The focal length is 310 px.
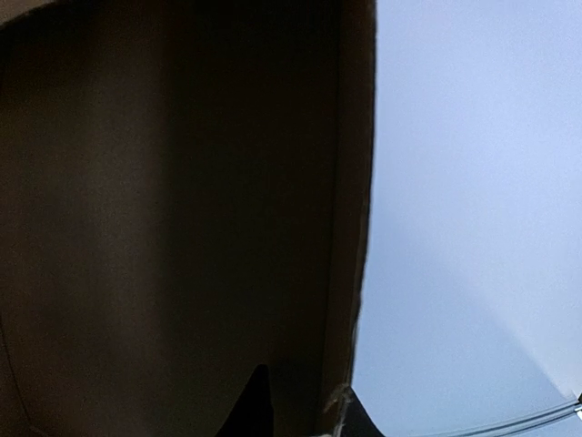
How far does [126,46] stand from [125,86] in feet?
0.059

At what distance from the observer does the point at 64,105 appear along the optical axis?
107 millimetres

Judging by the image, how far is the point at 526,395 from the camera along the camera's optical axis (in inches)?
17.80

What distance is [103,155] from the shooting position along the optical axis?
111 millimetres

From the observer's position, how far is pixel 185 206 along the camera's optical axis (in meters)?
0.112

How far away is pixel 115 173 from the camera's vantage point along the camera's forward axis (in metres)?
0.112

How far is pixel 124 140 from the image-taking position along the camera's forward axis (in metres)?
0.109

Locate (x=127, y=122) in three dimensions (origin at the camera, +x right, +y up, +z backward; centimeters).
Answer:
(-6.6, 3.7, -10.8)

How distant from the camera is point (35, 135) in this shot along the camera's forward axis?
0.358 ft

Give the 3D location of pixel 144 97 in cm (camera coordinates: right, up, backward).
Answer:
(-5.8, 4.7, -10.7)

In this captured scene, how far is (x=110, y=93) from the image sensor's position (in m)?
0.106

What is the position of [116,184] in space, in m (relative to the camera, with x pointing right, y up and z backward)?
(-0.072, 0.013, -0.112)

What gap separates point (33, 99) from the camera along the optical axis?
10.7 centimetres
